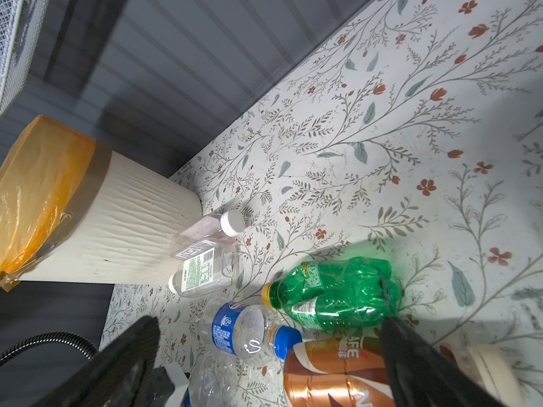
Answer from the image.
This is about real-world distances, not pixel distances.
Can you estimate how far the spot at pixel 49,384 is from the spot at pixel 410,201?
95.4 centimeters
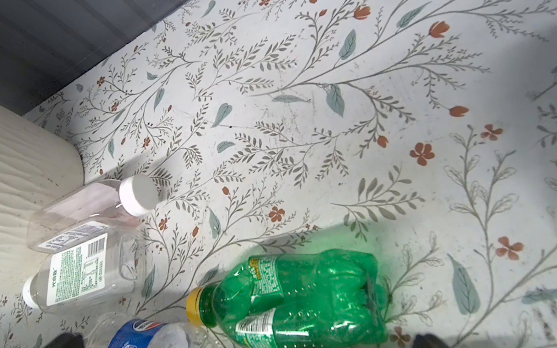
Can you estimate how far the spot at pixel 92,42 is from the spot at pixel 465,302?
59.8 centimeters
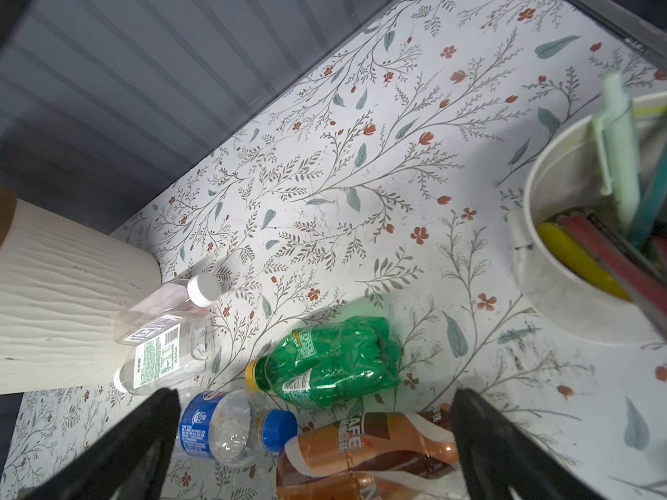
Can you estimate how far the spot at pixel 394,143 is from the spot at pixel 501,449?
29.9 centimeters
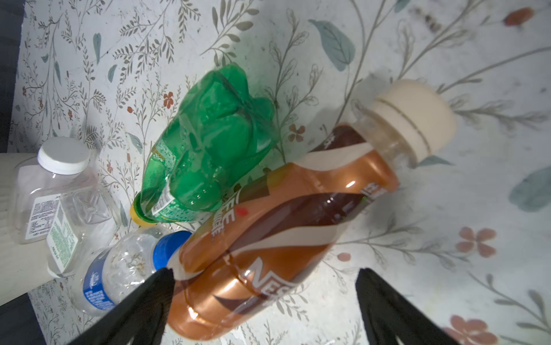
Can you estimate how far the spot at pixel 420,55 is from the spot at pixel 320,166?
7.3 centimeters
